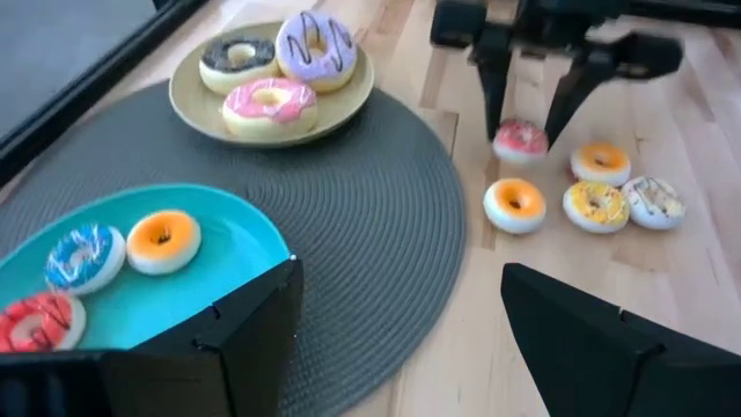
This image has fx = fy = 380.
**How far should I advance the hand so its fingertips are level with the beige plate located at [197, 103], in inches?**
11 inches

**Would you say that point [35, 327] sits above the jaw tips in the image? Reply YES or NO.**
NO

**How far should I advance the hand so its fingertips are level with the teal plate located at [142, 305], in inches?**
5 inches

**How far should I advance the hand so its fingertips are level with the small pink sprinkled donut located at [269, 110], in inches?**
9 inches

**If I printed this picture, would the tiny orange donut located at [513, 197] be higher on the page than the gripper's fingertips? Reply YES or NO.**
YES

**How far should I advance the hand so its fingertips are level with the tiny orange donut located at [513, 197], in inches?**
8 inches

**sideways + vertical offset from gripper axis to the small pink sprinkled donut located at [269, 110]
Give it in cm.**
10 centimeters to the left, 3 centimeters up

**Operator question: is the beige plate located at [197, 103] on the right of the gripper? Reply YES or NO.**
NO

